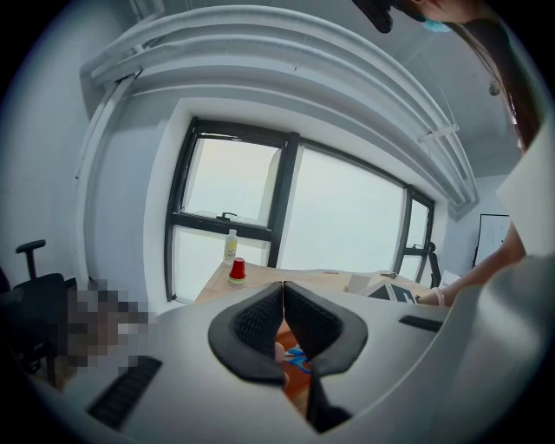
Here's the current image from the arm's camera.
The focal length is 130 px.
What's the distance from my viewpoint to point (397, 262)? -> Approximately 131.7 centimeters
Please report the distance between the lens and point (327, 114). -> Approximately 77.2 centimeters
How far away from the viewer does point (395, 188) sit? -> Approximately 129.0 centimeters
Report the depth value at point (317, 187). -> Approximately 112.9 centimeters
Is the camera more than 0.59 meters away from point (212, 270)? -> Yes
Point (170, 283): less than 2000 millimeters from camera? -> Yes
